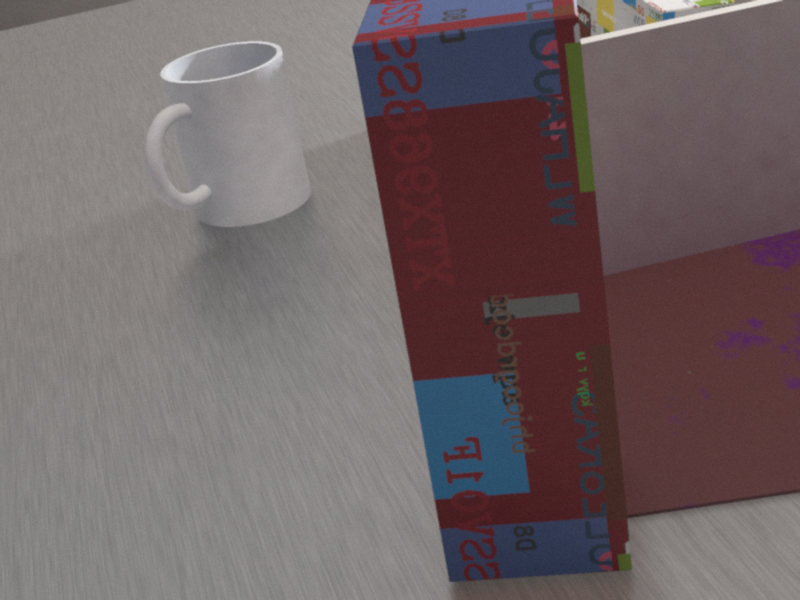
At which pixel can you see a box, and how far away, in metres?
(499, 278), 0.399 metres

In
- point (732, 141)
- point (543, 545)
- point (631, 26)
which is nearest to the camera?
point (543, 545)

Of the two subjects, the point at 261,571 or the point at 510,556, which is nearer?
the point at 510,556

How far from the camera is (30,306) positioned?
72.6 centimetres

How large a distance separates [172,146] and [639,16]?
1.230ft

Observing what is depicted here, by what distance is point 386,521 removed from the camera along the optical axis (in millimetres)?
499

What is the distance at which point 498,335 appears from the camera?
0.409 meters

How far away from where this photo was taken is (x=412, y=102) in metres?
0.374

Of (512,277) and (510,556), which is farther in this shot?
(510,556)

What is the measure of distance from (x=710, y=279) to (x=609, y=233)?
0.054 meters

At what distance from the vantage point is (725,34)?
602 mm

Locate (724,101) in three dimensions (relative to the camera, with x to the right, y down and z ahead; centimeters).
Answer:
(15.5, -9.5, 61.7)

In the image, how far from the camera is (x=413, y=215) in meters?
0.391

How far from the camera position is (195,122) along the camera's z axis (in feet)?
2.468

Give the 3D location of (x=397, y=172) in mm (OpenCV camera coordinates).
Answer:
(-1, -38, 385)

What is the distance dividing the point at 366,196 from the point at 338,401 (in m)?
0.233

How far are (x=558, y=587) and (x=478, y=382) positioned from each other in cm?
8.6

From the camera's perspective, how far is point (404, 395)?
578mm
